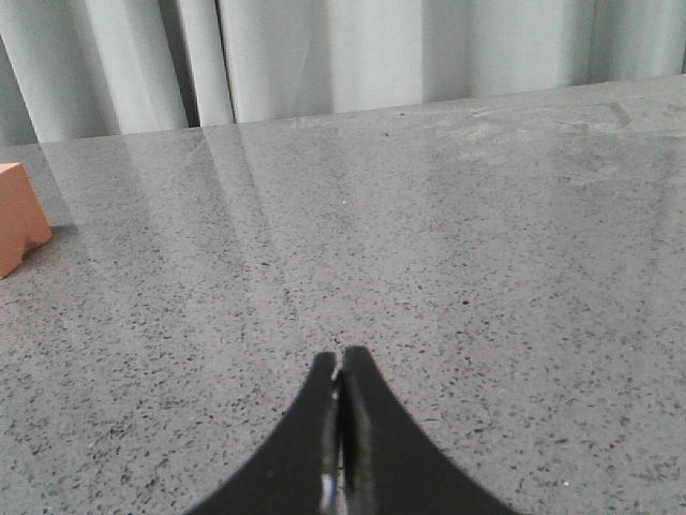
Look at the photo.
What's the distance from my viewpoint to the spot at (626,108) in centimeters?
roughly 52.1 cm
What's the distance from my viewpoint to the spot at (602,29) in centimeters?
roughly 60.4 cm
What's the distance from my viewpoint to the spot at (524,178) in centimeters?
roughly 40.0 cm
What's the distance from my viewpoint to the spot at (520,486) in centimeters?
roughly 17.8 cm
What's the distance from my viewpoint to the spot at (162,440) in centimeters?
roughly 21.3 cm
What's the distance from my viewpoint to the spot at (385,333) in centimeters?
roughly 25.7 cm
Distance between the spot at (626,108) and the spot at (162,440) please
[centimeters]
roughly 51.3 cm
